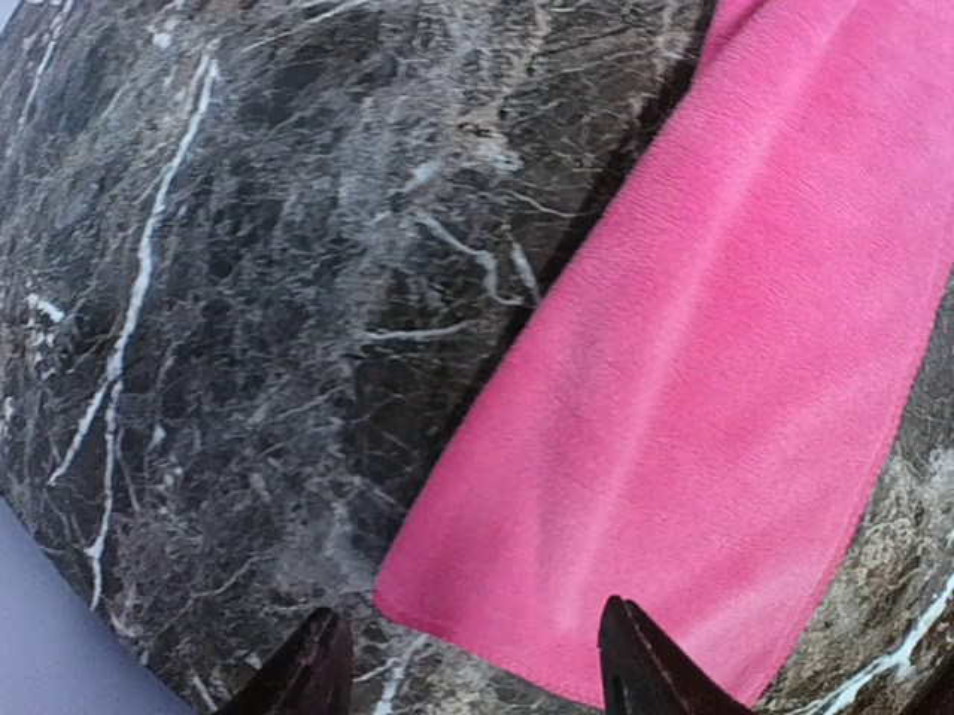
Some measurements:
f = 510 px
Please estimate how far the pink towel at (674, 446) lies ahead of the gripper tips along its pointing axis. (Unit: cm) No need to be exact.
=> 6 centimeters.
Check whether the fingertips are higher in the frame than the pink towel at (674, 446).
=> No.
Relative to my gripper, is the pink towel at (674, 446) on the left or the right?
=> Right.
